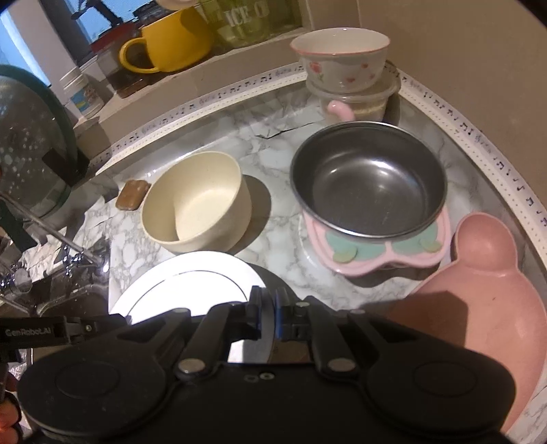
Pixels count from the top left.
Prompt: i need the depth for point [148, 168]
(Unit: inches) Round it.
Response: 14 inches

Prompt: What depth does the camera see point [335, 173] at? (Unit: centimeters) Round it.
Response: 22 centimeters

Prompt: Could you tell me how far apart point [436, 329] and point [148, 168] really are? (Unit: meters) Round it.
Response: 0.42 meters

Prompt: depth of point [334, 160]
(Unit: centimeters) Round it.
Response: 22 centimeters

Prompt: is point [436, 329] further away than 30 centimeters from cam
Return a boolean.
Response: false

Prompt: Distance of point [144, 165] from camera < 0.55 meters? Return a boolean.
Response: true

